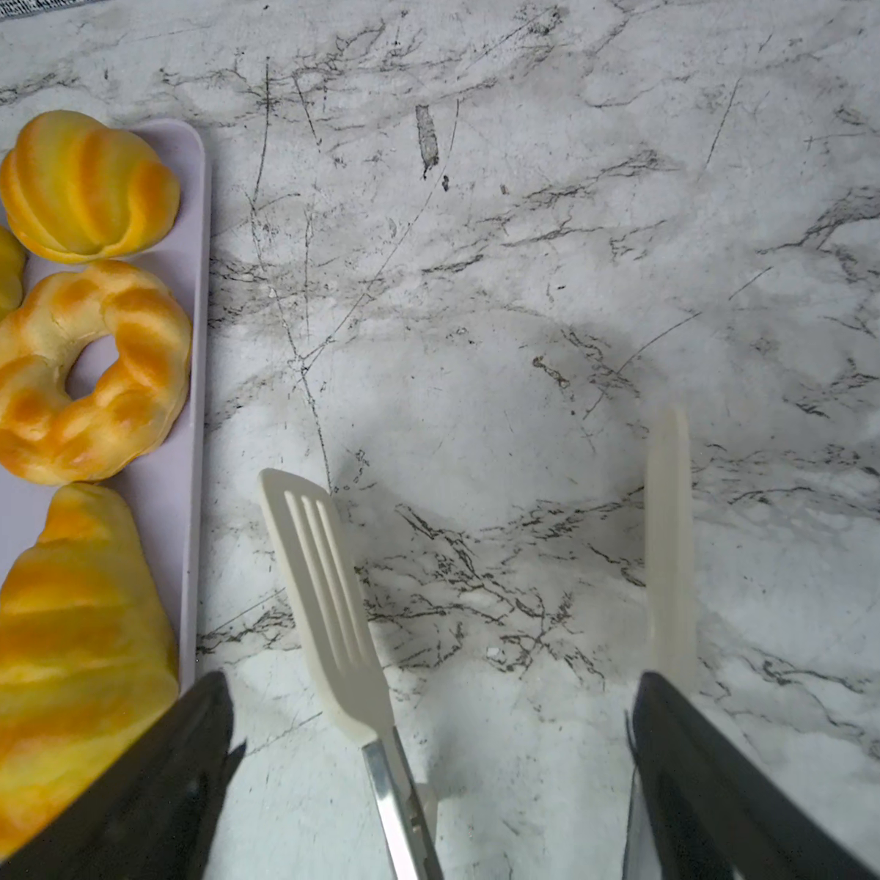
If you push the croissant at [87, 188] sideways from its right side, as seen from the camera, does it move away from the gripper or toward the gripper?
Away from the gripper
Does the croissant fall inside the right half of the frame?
No
